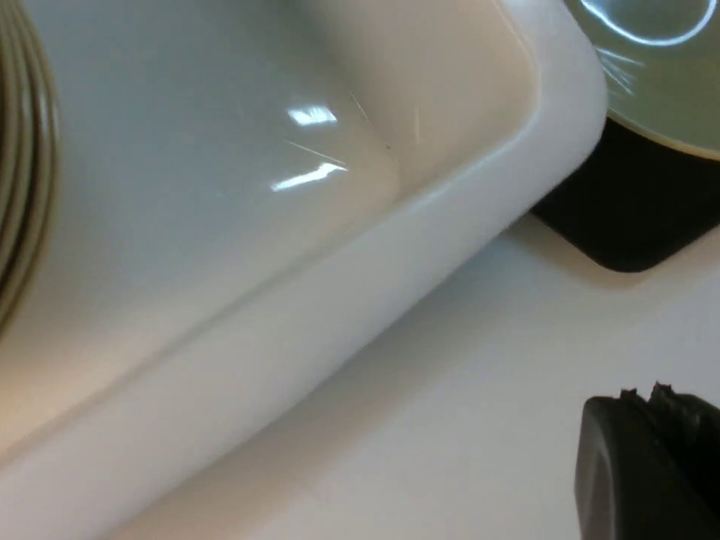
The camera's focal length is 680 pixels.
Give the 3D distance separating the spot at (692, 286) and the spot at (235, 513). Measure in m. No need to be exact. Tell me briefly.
0.25 m or so.
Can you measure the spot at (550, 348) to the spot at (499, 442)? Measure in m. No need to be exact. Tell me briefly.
Straight line: 0.05 m.
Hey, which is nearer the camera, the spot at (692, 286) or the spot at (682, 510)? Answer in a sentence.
That's the spot at (682, 510).
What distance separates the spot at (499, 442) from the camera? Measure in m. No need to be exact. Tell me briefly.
About 0.33 m from the camera.
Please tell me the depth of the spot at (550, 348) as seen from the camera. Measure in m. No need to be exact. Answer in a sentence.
The spot at (550, 348) sits about 0.34 m away.
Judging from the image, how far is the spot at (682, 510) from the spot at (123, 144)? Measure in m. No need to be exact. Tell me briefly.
Close to 0.31 m.
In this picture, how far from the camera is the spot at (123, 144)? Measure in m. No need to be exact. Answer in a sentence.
That's 0.34 m.
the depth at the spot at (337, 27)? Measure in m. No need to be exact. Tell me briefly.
About 0.31 m.
